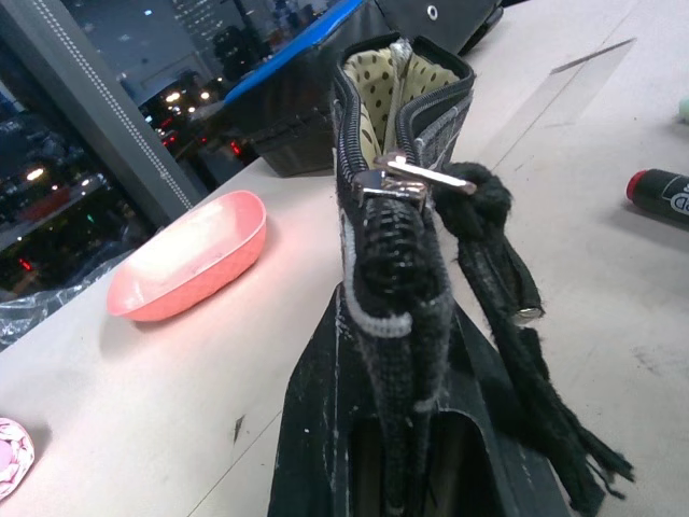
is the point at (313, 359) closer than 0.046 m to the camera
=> No
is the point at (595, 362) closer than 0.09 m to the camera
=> No
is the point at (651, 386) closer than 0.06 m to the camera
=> No
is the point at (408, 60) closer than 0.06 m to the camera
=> No
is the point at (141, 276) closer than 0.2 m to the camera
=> No
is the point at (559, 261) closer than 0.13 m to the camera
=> No
